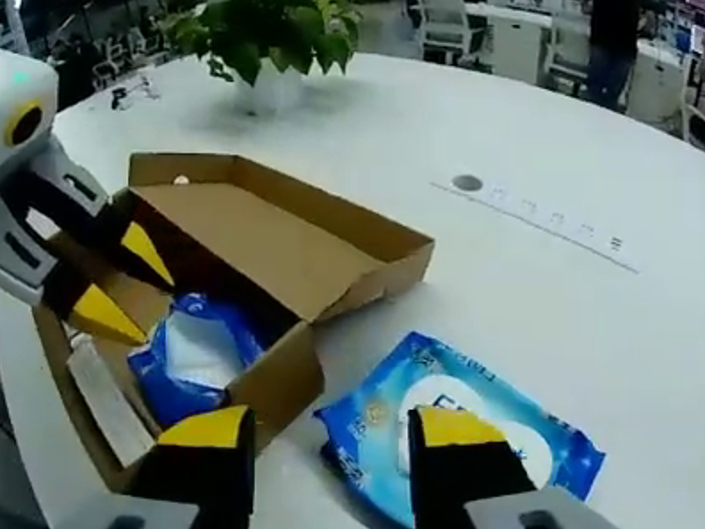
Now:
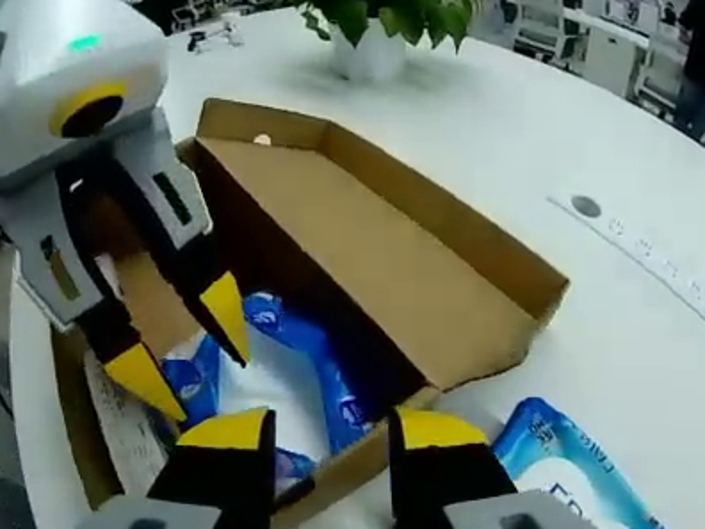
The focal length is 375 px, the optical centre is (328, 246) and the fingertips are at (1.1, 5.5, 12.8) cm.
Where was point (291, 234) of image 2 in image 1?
[206, 245]
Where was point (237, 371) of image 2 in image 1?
[178, 348]
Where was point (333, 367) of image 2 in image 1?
[248, 334]
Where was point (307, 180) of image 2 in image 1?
[219, 205]
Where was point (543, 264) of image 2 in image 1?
[407, 230]
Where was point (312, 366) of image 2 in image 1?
[231, 335]
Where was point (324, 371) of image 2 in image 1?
[241, 338]
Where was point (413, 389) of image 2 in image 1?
[290, 325]
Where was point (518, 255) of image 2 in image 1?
[384, 226]
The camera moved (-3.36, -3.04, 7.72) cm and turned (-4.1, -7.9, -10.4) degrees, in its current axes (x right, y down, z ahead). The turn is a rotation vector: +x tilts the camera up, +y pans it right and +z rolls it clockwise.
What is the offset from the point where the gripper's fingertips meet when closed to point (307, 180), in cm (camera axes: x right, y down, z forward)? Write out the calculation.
Same point in image 1: (219, 205)
Lens distortion: too large to triangulate
Depth by eye ≈ 31.5 cm
Right of the camera = (x - centre x) * depth / focal length = (307 - 328) * 31.5 / 375 = -1.8 cm
Down from the camera = (y - centre y) * depth / focal length = (180 - 246) * 31.5 / 375 = -5.5 cm
Offset = (right, down, depth) - fingertips = (-1.8, -5.5, 31.5) - (1.1, 5.5, 12.8) = (-2.9, -11.0, 18.7) cm
Is that point where the fingertips would close? no
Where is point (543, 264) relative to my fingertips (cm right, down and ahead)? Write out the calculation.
Same point in image 1: (407, 230)
Lens distortion: too large to triangulate
Depth by eye ≈ 24.1 cm
Right of the camera ≈ 15.7 cm
Down from the camera ≈ 1.3 cm
Offset = (right, down, depth) - fingertips = (15.7, 1.3, 24.1) - (1.1, 5.5, 12.8) = (14.6, -4.2, 11.3) cm
Is that point where the fingertips would close? no
